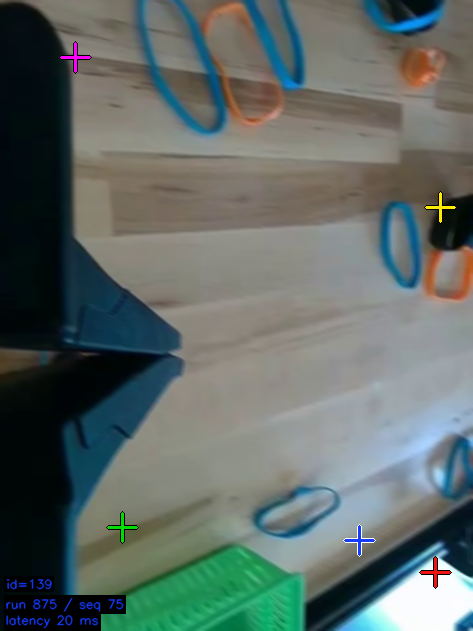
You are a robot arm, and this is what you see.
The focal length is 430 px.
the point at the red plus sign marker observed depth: 2179 mm
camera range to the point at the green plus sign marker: 262 mm
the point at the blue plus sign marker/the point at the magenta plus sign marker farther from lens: the point at the blue plus sign marker
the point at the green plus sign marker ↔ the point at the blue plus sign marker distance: 235 mm
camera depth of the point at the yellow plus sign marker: 366 mm
